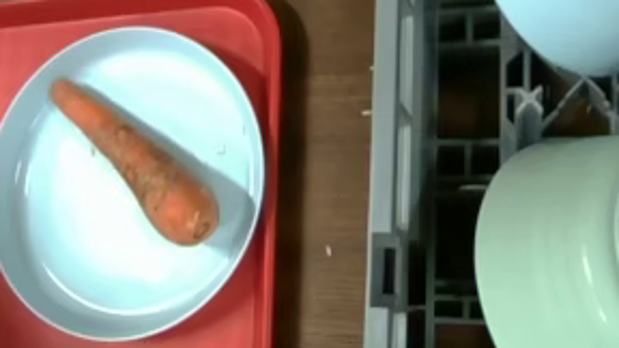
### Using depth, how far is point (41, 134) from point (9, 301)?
10.8 cm

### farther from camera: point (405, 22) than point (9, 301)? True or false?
false

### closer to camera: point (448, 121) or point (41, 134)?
point (448, 121)

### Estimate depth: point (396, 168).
28.2 cm

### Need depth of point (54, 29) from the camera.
45.9 cm

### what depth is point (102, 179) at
42.6 cm

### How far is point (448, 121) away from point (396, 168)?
9.8 cm

